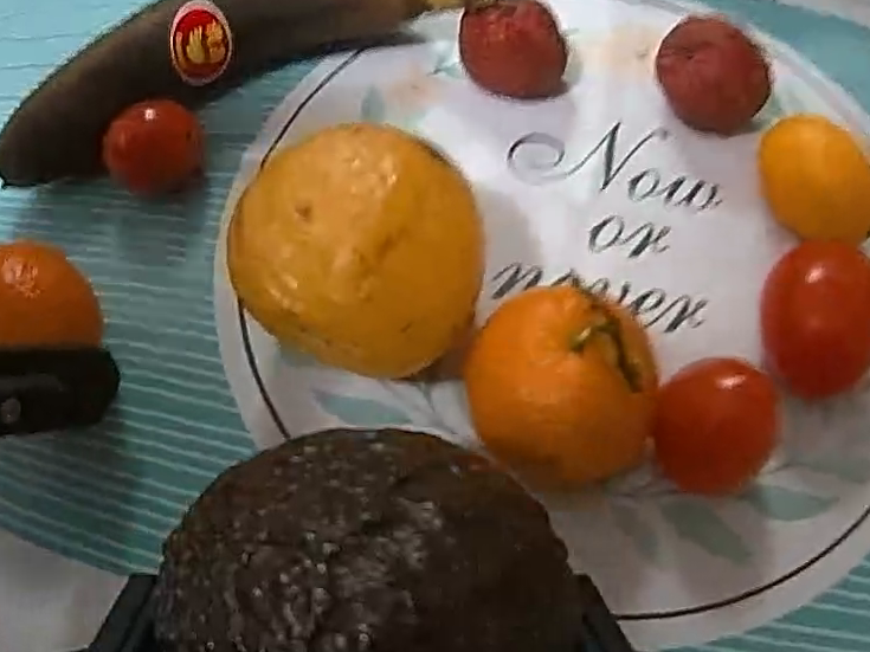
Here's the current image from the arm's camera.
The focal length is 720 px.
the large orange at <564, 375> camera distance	0.126 m
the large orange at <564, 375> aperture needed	0.036 m
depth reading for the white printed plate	0.177 m
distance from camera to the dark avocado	0.083 m
